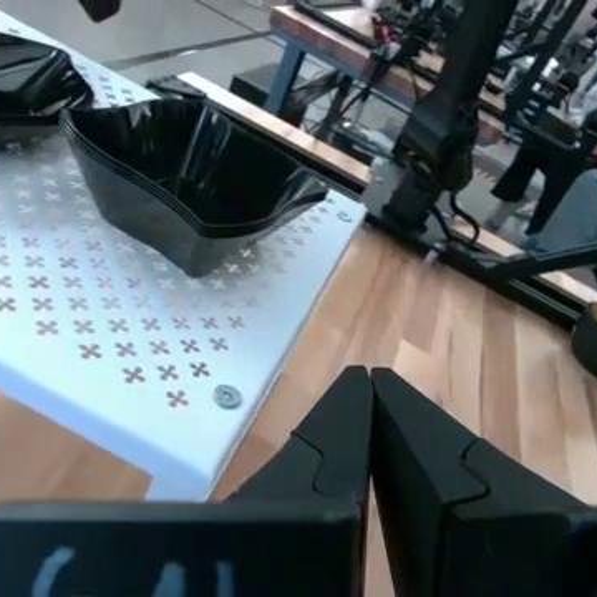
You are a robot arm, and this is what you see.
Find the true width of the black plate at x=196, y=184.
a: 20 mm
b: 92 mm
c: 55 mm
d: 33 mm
b: 92 mm
